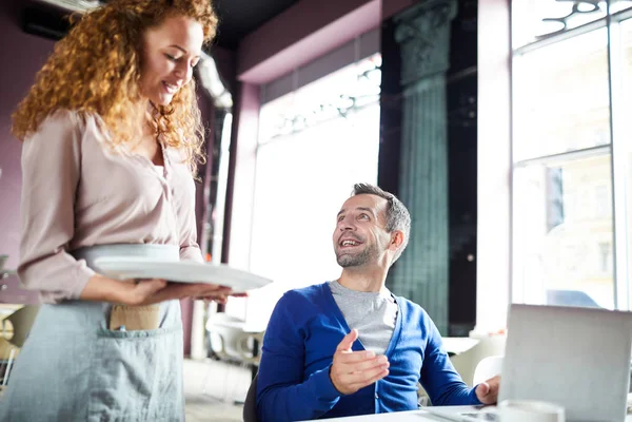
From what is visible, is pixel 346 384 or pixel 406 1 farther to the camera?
pixel 406 1

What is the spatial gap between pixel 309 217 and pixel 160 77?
671 centimetres

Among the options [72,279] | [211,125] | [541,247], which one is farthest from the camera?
[211,125]

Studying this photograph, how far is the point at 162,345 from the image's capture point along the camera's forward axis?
1.16 m

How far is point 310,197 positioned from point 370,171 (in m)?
1.37

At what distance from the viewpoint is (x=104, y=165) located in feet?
3.61

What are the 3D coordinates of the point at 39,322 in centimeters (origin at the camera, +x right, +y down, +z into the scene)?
(-51, 21, 109)

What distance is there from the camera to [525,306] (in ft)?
3.92

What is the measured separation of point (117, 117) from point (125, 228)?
226 millimetres

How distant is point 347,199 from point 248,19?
265 inches

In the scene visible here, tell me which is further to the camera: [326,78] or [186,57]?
[326,78]

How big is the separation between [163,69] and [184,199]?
0.96 feet

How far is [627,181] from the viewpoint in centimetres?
485

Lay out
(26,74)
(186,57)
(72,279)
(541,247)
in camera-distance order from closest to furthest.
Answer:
(72,279)
(186,57)
(541,247)
(26,74)

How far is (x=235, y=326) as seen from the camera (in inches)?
215

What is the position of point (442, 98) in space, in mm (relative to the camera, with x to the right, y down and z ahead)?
(1275, -1126, 5887)

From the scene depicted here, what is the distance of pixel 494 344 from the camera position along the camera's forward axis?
12.8 feet

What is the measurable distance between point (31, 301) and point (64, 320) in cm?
697

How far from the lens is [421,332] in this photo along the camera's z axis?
1898 millimetres

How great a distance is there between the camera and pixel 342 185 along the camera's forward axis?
7332 millimetres

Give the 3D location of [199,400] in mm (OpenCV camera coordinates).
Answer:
(-1083, 1759, 5453)

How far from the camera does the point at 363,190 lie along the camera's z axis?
2219 millimetres

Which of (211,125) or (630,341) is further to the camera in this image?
(211,125)
